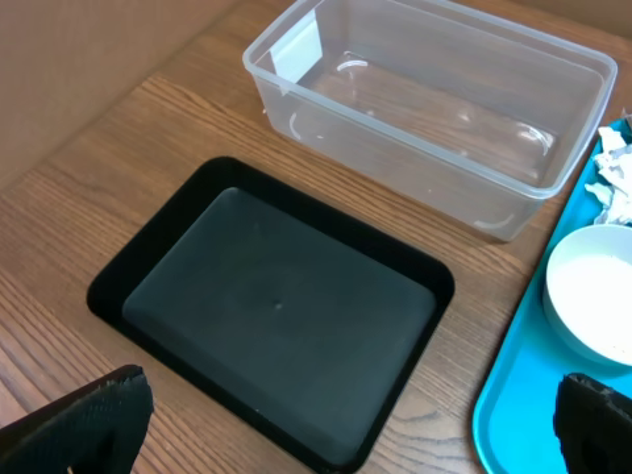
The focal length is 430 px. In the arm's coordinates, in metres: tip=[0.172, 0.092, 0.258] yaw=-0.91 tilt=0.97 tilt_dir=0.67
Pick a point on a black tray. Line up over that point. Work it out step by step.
Black tray: pixel (283, 303)
Where the gripper would land: (356, 453)
Gap right in the image ≈ -0.067 m
Gap up in the image ≈ 0.123 m
Image right, in the arm's axes = (cos(yaw), sin(yaw)) = (cos(-0.91), sin(-0.91)) = (0.614, -0.790)
Image up, in the arm's axes = (-sin(yaw), cos(yaw)) = (0.790, 0.614)
Move = gap right × image right + gap up × image up = -0.067 × (0.614, -0.790) + 0.123 × (0.790, 0.614) = (0.056, 0.128) m
Target = tip + move = (0.172, 0.092) + (0.056, 0.128) = (0.228, 0.220) m
Length of the move = √(0.056² + 0.128²) = 0.140 m
Lined up already (within 0.02 m)? 0.140 ≥ 0.02, so no
